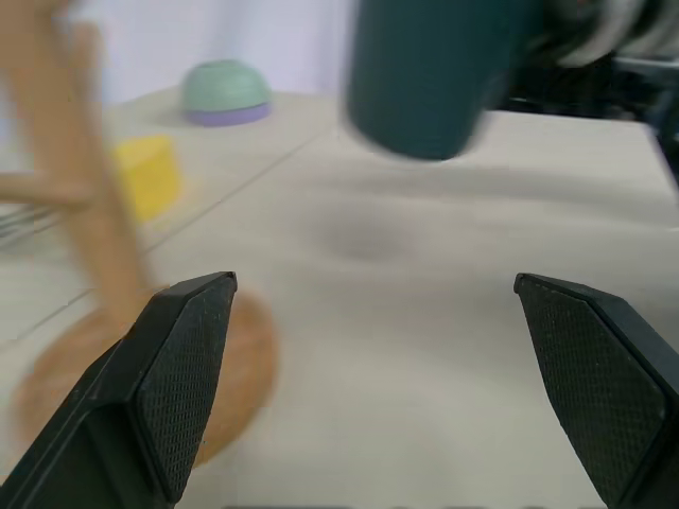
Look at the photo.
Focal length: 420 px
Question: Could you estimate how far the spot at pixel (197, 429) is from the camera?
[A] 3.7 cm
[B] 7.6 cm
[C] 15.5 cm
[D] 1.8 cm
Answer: [B] 7.6 cm

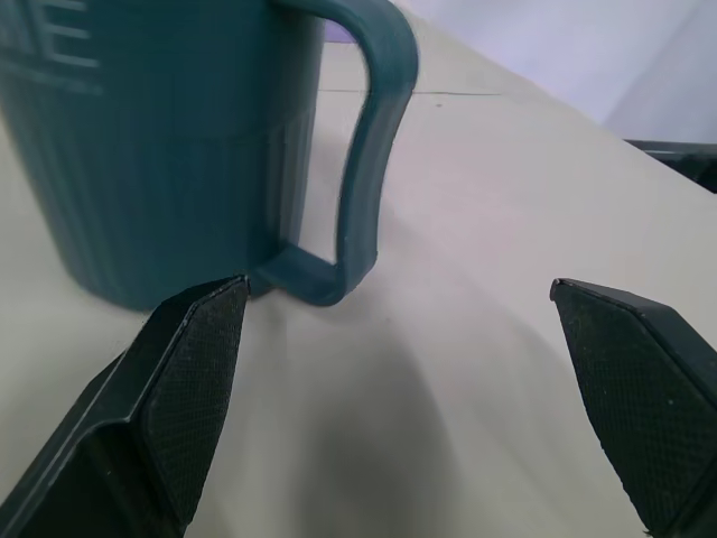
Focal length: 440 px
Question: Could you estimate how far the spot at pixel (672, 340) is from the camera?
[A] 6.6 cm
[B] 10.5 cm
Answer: [A] 6.6 cm

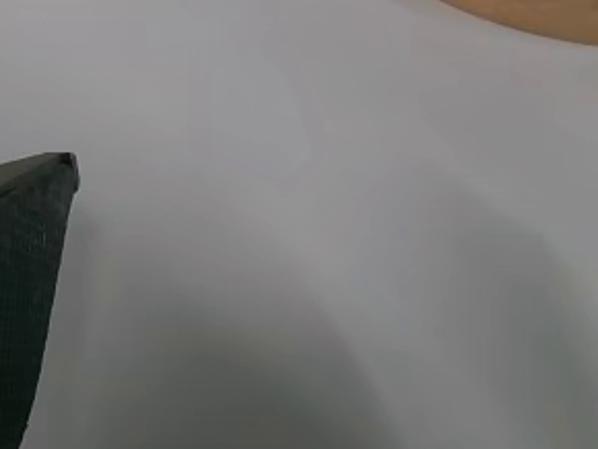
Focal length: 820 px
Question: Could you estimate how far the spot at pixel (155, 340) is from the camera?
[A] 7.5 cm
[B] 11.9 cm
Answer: [B] 11.9 cm

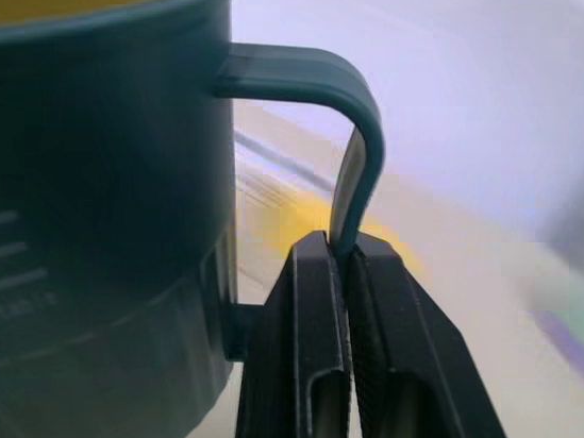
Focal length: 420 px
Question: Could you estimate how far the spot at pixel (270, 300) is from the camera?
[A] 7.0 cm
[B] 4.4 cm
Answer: [A] 7.0 cm

